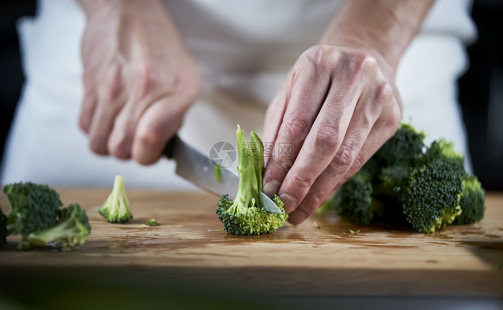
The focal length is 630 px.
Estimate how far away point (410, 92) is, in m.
0.862
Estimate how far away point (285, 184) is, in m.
0.524
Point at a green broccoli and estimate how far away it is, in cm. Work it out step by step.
Position in the image: (412, 185)
Edge pixels: (337, 190), (479, 183)
Size in pixels = √((479 - 337)² + (190 - 183)²) = 142 px
True size ≈ 13.0 cm
Depth = focal length · true size / size in pixels = 630 · 13.0 / 142 = 57.7 cm
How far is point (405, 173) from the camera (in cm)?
58.4
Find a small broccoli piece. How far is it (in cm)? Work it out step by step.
Position in the image: (248, 194)
Edge pixels: (250, 233), (251, 132)
Size in pixels = √((251 - 250)² + (233 - 132)²) = 101 px
True size ≈ 8.5 cm
Depth = focal length · true size / size in pixels = 630 · 8.5 / 101 = 53.0 cm
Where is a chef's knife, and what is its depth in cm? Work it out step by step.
Position in the image: (206, 173)
Edge pixels: (165, 148), (278, 213)
Size in pixels = √((278 - 165)² + (213 - 148)²) = 130 px
True size ≈ 13.0 cm
Depth = focal length · true size / size in pixels = 630 · 13.0 / 130 = 63.0 cm
